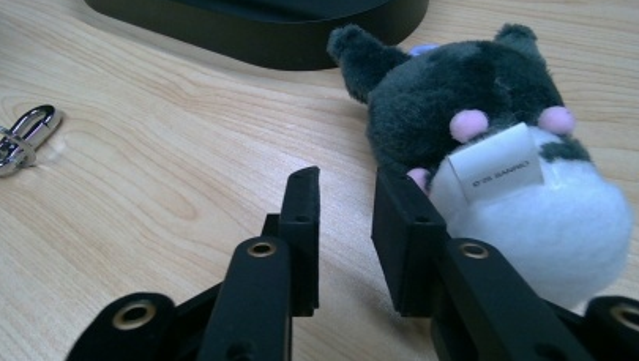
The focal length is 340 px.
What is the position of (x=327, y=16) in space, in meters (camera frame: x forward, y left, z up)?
(0.224, -0.005, 0.107)

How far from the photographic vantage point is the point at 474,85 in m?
0.110

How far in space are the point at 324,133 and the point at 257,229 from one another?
0.192 ft

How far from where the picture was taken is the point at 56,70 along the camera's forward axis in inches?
8.81

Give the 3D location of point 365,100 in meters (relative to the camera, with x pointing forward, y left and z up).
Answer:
(0.142, -0.019, 0.033)

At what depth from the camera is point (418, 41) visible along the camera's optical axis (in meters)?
0.203

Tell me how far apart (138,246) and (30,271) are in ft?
0.150

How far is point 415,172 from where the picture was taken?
11.5 cm

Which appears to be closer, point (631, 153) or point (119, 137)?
point (631, 153)

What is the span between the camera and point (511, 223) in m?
0.082

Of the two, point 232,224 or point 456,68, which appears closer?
point 456,68

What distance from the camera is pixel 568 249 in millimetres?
80

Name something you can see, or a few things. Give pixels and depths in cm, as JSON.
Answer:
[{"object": "small plush toy", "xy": [489, 153], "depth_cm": 7.8}]

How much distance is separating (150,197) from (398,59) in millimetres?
126

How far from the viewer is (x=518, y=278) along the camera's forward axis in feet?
0.202

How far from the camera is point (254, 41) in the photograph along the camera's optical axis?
18.9cm

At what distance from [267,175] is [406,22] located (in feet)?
0.395
